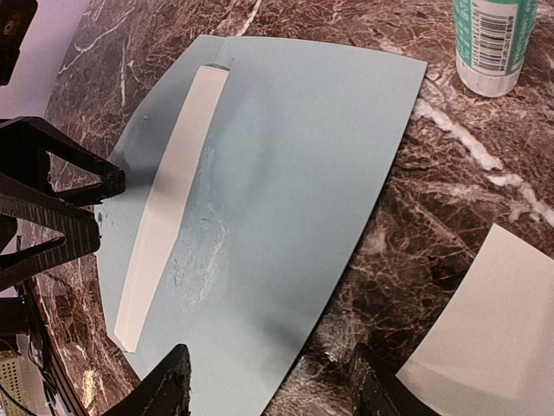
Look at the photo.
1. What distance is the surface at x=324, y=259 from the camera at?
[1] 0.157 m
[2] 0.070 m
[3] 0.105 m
3
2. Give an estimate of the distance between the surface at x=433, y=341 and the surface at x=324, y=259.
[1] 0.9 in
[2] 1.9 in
2
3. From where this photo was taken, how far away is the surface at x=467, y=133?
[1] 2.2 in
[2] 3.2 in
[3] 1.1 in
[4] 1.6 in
2
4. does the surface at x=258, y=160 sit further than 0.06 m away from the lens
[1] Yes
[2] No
1
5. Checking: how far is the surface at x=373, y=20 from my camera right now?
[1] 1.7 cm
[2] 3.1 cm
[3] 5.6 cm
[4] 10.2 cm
4
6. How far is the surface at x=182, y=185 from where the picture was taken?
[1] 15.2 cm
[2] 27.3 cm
1
